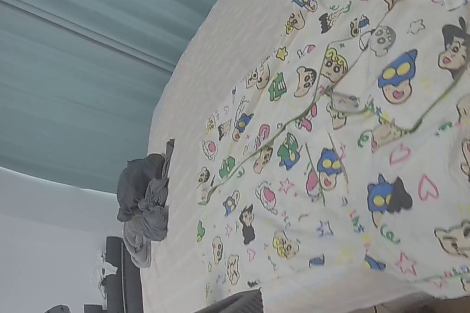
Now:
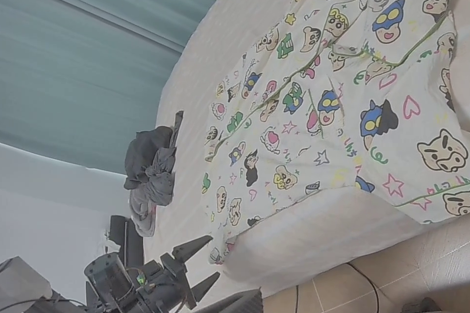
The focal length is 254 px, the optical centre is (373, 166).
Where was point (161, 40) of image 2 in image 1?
[154, 61]
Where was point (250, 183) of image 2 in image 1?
[247, 241]
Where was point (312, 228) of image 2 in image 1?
[318, 296]
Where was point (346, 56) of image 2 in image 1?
[348, 113]
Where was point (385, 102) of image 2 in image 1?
[397, 180]
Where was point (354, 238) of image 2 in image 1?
[362, 301]
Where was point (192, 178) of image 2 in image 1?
[186, 217]
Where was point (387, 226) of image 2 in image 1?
[398, 290]
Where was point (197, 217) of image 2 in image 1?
[194, 261]
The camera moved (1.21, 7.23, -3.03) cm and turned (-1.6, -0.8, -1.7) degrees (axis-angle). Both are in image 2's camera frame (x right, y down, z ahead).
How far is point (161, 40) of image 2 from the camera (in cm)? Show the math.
In image 1: (154, 61)
Lens distortion: too large to triangulate
Depth by eye: about 128.6 cm
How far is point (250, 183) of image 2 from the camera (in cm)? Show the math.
In image 1: (247, 241)
Lens distortion: too large to triangulate
Depth by eye: about 39.5 cm
